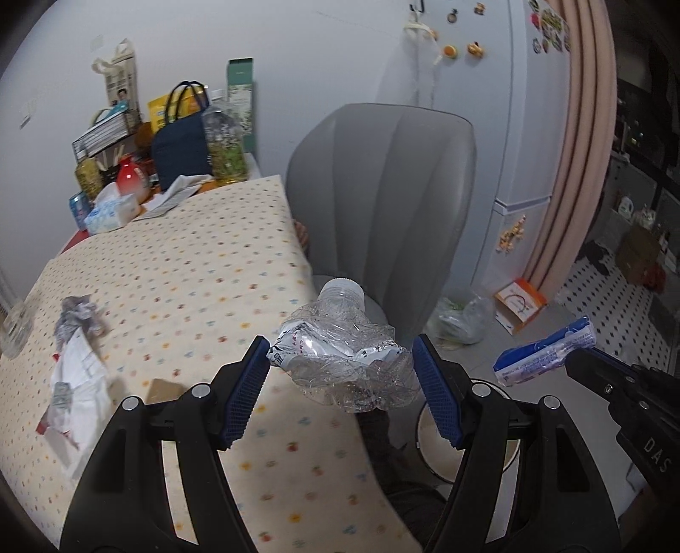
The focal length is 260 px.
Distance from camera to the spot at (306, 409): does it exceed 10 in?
No.

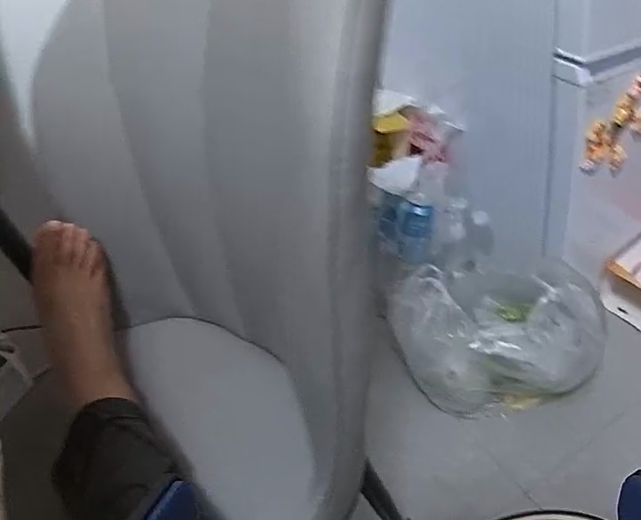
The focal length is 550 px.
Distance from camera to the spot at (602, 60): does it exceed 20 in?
Yes.

